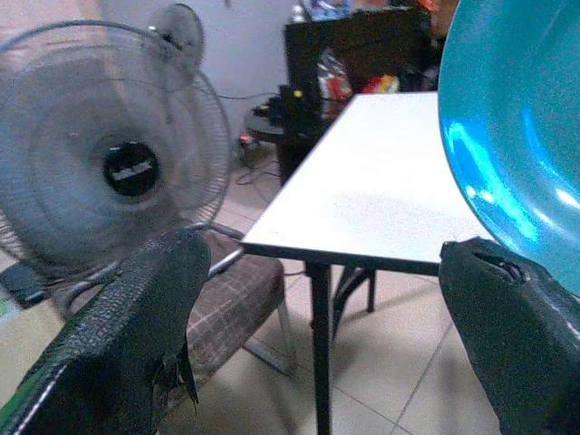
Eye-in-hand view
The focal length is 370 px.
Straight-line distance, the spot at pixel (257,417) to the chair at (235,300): 37.8 centimetres.
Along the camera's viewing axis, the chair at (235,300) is 69.0 centimetres out.
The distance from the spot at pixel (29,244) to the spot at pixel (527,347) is 72.2 centimetres.
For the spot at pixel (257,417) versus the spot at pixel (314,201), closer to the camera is the spot at pixel (314,201).
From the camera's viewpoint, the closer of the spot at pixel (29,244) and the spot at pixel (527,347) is the spot at pixel (527,347).
